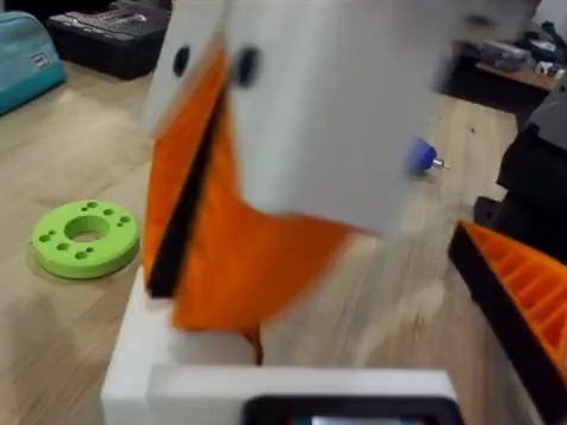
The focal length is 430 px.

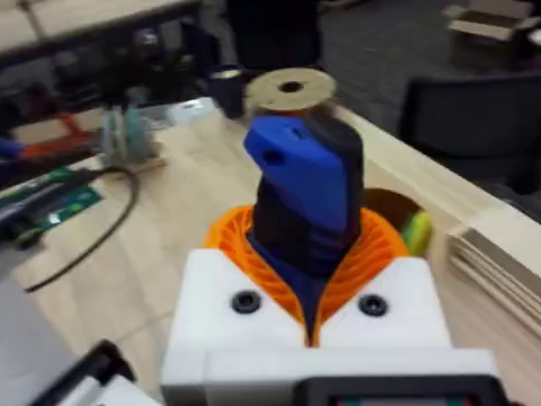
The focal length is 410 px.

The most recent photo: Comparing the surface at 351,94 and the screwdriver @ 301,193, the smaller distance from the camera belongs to the screwdriver @ 301,193.
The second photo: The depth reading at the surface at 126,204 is 81 centimetres.
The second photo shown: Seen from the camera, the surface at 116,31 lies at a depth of 202 centimetres.
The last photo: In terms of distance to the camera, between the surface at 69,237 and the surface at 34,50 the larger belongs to the surface at 34,50.
